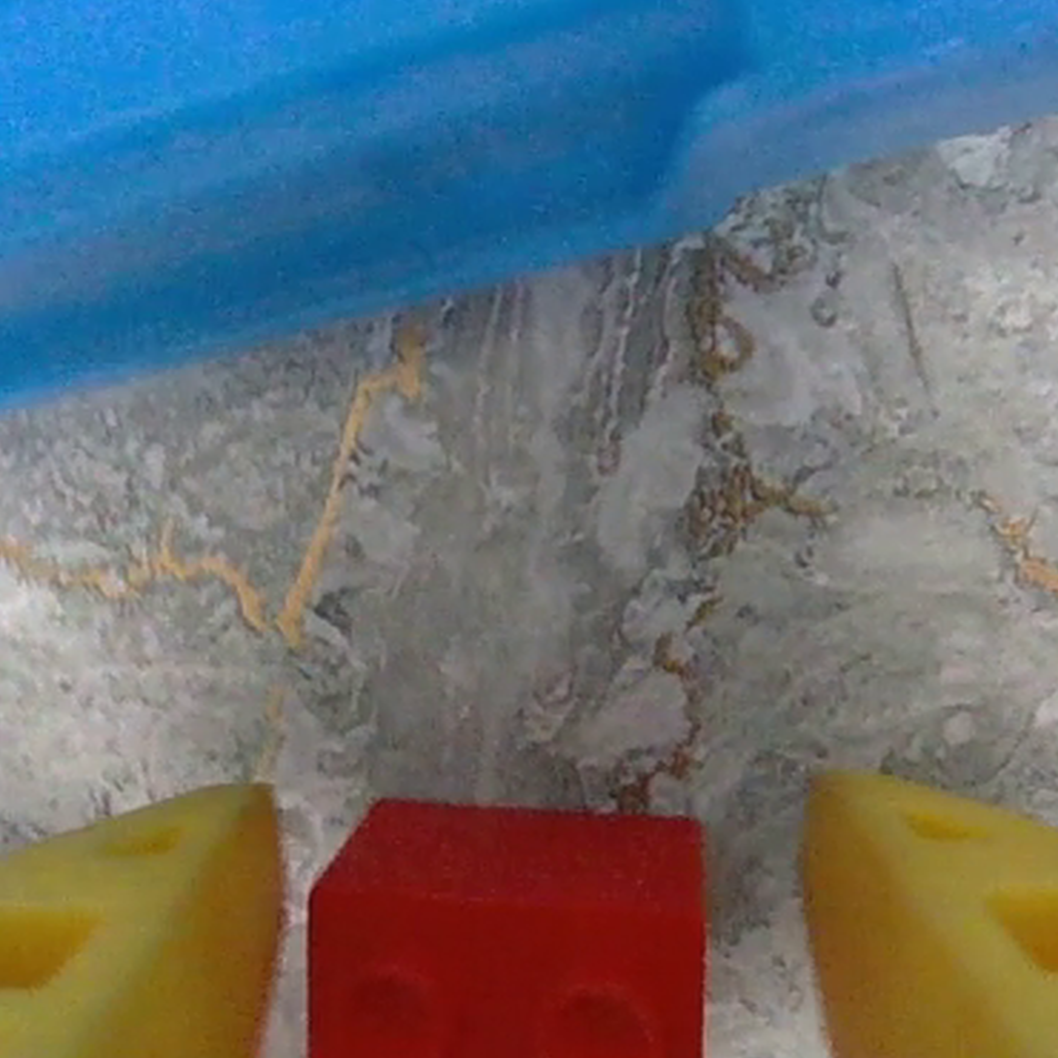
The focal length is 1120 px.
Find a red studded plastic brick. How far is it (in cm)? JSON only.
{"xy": [493, 950], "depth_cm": 8.5}
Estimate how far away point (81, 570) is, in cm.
11.0
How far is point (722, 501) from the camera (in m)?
0.102
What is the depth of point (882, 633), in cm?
10.0
